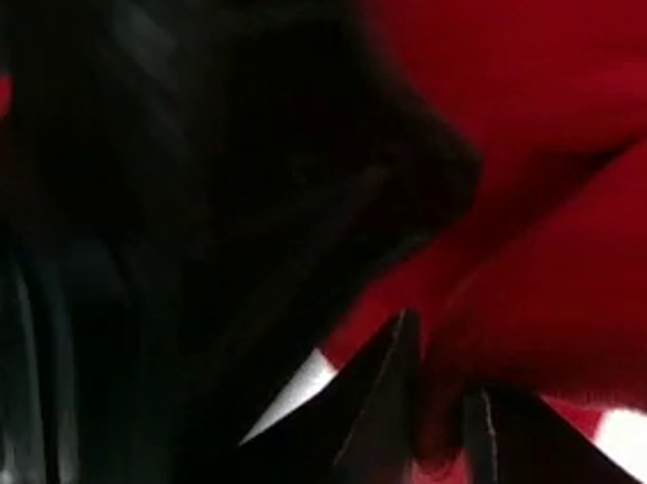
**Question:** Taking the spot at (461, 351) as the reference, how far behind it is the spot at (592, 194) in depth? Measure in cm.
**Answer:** 2.6

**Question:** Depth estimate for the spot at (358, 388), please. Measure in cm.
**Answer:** 11.0

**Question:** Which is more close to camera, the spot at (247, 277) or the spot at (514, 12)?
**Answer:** spot at (247, 277)

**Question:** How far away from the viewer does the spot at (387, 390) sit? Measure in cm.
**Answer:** 11.2

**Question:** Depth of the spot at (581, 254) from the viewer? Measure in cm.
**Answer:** 15.2

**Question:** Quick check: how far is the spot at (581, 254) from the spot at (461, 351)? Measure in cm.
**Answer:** 3.2

